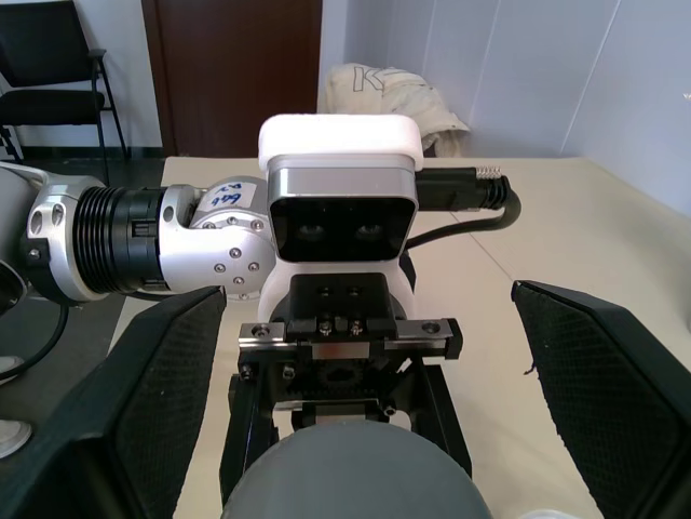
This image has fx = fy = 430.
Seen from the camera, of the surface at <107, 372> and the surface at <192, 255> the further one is the surface at <192, 255>.
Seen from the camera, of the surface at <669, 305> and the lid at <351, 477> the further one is the surface at <669, 305>.
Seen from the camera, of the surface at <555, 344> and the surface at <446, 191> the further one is the surface at <446, 191>.
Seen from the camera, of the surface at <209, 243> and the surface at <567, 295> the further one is the surface at <209, 243>.
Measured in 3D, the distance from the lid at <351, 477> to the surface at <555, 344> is 4.8 cm.
